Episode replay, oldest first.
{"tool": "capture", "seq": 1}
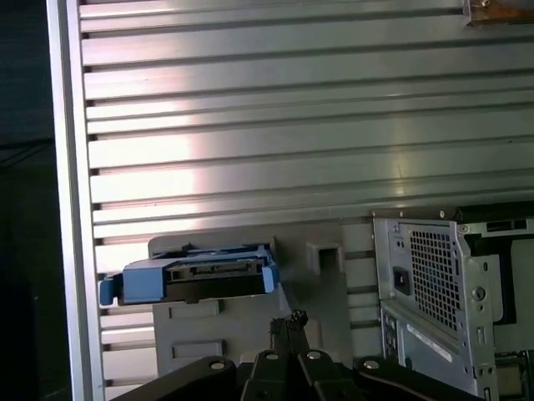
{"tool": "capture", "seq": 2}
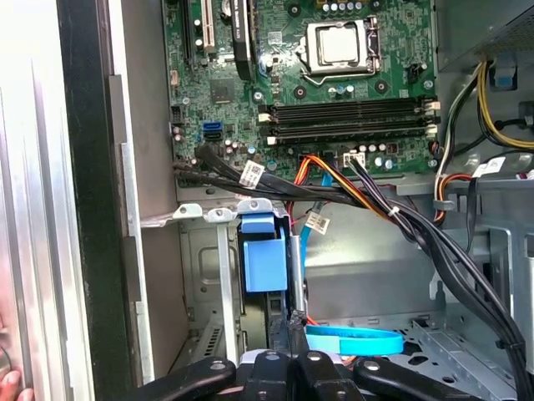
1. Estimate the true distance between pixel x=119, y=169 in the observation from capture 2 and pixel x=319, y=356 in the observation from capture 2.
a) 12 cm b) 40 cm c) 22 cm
a
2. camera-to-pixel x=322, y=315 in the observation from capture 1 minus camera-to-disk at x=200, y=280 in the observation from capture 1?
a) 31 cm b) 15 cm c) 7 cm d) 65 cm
b
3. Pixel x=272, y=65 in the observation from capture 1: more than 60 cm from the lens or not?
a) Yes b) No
b
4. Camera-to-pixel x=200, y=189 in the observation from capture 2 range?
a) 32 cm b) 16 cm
a
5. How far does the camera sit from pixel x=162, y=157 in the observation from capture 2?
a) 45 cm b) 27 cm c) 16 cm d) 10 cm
b
